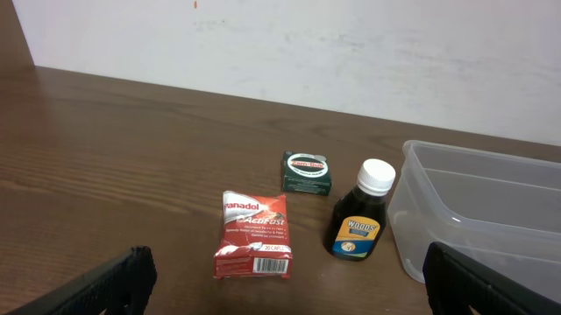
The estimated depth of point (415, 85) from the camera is 570 millimetres.
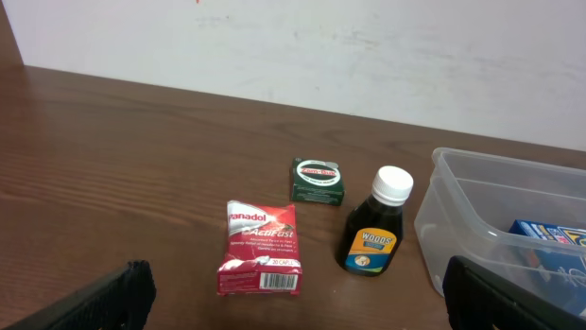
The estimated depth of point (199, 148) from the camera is 443 millimetres.
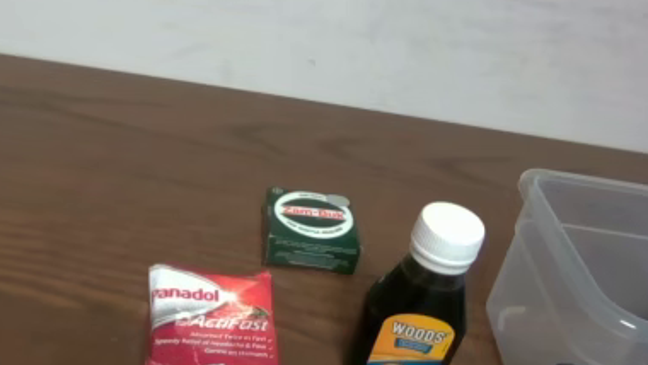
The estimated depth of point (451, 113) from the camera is 633 millimetres.
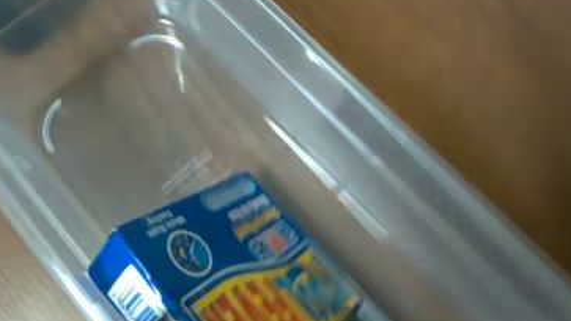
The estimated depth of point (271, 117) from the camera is 305 millimetres.
